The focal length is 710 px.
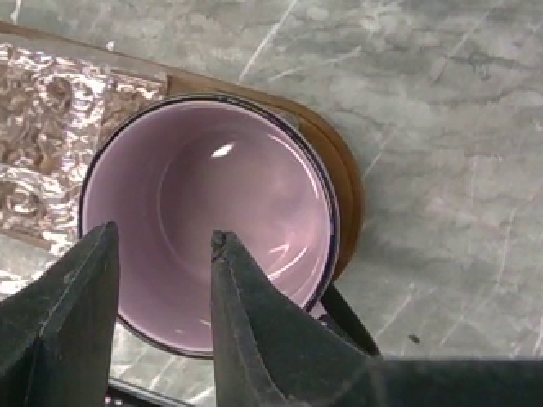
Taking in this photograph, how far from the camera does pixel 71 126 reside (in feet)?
0.81

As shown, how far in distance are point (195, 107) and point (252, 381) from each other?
176 mm

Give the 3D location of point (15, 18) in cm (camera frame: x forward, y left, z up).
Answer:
(35.4, 13.5, 9.7)

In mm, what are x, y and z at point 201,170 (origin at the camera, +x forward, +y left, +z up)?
(312, 32, 15)

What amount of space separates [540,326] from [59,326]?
0.974ft

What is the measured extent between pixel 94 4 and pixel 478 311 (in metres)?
0.24

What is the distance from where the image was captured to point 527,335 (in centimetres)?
34.5

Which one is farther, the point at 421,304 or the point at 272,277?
the point at 421,304

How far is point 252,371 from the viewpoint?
0.08 metres

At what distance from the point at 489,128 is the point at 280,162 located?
0.10 meters

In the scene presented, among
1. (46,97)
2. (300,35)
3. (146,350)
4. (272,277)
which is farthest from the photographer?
(146,350)

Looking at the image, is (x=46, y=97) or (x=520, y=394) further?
(x=46, y=97)

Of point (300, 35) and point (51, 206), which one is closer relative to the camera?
point (51, 206)

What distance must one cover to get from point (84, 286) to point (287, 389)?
0.146 feet

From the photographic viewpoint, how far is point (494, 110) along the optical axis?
335mm

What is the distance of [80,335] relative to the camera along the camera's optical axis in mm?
99

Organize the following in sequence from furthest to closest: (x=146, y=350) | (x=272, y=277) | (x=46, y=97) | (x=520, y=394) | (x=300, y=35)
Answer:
(x=146, y=350) → (x=300, y=35) → (x=272, y=277) → (x=46, y=97) → (x=520, y=394)

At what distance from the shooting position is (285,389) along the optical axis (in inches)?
2.86

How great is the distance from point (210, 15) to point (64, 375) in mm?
280

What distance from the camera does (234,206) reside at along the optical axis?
1.039 ft

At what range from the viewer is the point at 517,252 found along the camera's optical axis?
341mm

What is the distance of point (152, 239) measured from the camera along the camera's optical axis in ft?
0.98

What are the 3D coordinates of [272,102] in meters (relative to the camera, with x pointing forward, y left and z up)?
(0.323, 0.001, 0.046)
